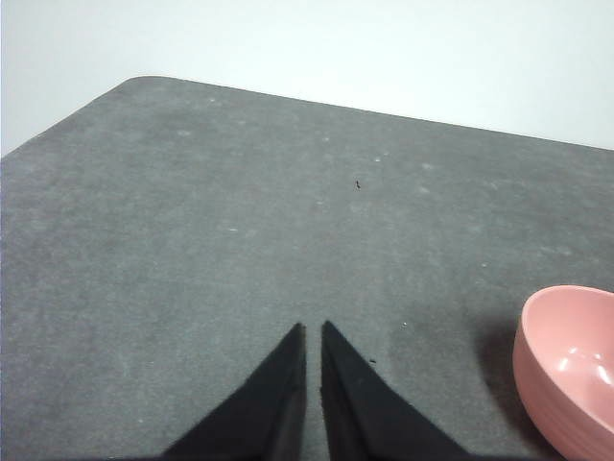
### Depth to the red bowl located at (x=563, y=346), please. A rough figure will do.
Somewhere near 0.28 meters.

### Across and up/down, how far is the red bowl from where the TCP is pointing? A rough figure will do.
0.16 meters to the right and 0.09 meters down.

